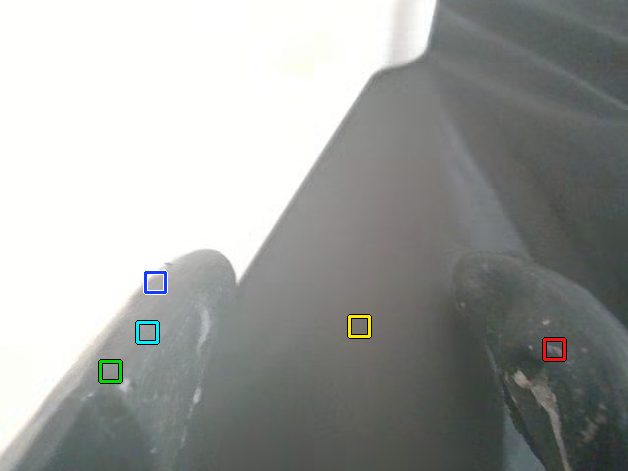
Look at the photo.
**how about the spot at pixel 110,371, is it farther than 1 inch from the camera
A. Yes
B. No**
A

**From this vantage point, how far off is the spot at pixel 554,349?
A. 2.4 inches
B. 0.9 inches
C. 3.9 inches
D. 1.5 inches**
A

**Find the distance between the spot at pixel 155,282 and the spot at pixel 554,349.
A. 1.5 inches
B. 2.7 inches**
B

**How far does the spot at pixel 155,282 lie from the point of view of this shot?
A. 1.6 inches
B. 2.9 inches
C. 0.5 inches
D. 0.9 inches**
B

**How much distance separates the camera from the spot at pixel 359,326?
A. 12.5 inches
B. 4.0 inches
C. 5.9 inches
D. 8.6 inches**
B

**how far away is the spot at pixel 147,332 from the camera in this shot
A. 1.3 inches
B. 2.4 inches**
B

